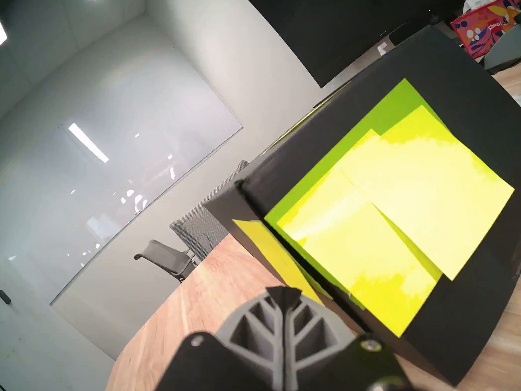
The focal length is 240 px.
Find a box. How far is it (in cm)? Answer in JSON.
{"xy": [456, 321], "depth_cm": 11.2}
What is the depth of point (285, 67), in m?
1.721
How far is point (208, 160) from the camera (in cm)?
261.5
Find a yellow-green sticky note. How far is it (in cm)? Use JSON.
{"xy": [438, 192], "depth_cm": 11.9}
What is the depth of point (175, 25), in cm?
212.1
